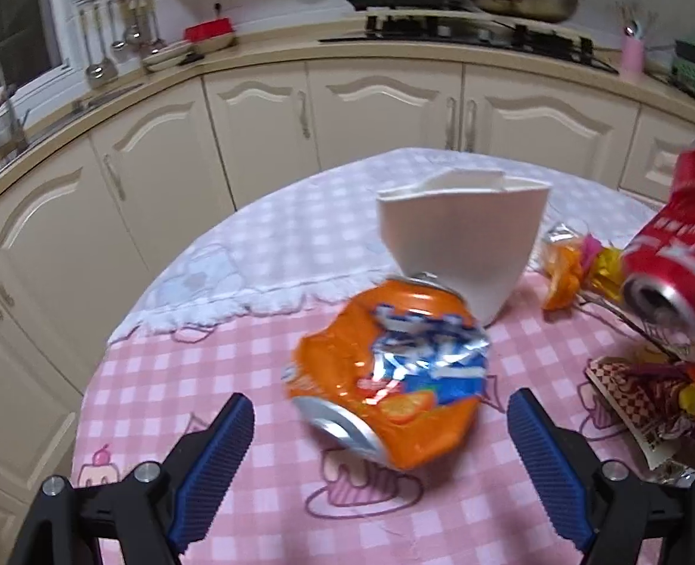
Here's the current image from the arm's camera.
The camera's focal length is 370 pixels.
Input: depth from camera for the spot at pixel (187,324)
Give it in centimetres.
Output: The spot at pixel (187,324) appears at a camera distance of 24.3 centimeters.
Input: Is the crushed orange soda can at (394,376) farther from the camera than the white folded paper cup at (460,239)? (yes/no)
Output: No
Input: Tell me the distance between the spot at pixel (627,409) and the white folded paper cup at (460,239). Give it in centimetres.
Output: Taking depth into account, the spot at pixel (627,409) and the white folded paper cup at (460,239) are 13.3 centimeters apart.
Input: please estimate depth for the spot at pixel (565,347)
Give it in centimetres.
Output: From the lens, the spot at pixel (565,347) is about 19.5 centimeters away.
